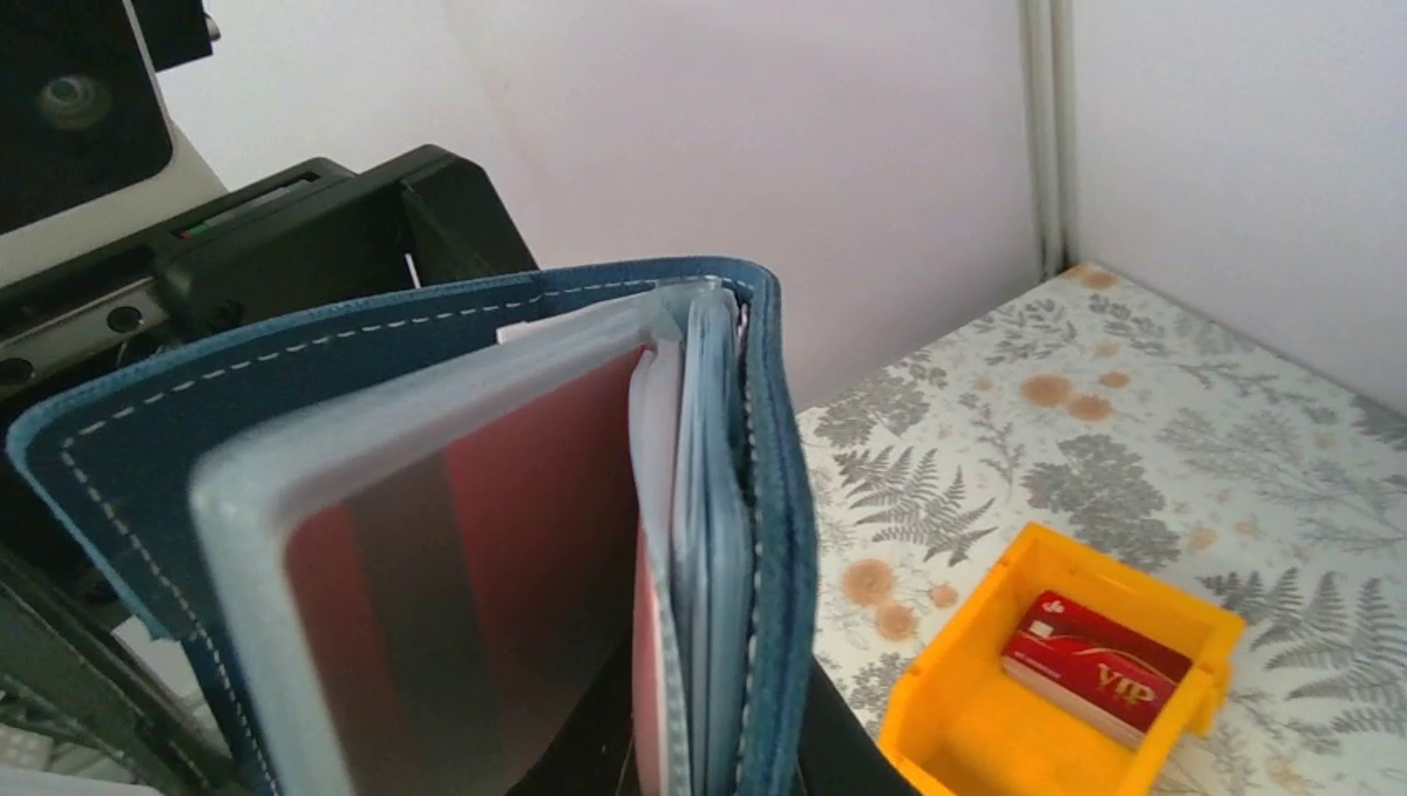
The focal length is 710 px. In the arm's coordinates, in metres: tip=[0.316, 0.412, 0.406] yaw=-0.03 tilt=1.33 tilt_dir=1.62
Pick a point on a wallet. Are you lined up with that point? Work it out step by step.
Wallet: pixel (110, 446)
Where the gripper would land, going straight down: (720, 657)
Offset right in the picture ≈ -0.058 m
Offset up in the picture ≈ 0.007 m
Picture right, in the arm's axes = (cos(yaw), sin(yaw)) = (cos(-0.03), sin(-0.03)) = (1.000, -0.030)
Picture up, in the arm's axes = (-sin(yaw), cos(yaw)) = (0.030, 1.000)
Move = offset right * picture right + offset up * picture up = -0.058 * (1.000, -0.030) + 0.007 * (0.030, 1.000) = (-0.058, 0.009) m
New position = tip + move = (0.316, 0.412) + (-0.058, 0.009) = (0.258, 0.421) m
Distance to move = sqrt((-0.058)^2 + 0.009^2) = 0.059 m
Lined up (within 0.02 m)? 0.059 >= 0.02, so no
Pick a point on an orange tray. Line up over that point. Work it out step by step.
Orange tray: pixel (979, 738)
Where the gripper would land, going straight down: (720, 657)
Offset right in the picture ≈ 0.039 m
Offset up in the picture ≈ 0.155 m (measured in the arm's xy plane; from this camera angle, the point appears below the landing spot)
Picture right, in the arm's axes = (cos(yaw), sin(yaw)) = (cos(-0.03), sin(-0.03)) = (1.000, -0.030)
Picture up, in the arm's axes = (-sin(yaw), cos(yaw)) = (0.030, 1.000)
Move = offset right * picture right + offset up * picture up = 0.039 * (1.000, -0.030) + 0.155 * (0.030, 1.000) = (0.044, 0.154) m
New position = tip + move = (0.316, 0.412) + (0.044, 0.154) = (0.360, 0.566) m
Distance to move = sqrt(0.044^2 + 0.154^2) = 0.160 m
Lined up before the move (within 0.02 m)? 0.160 >= 0.02, so no
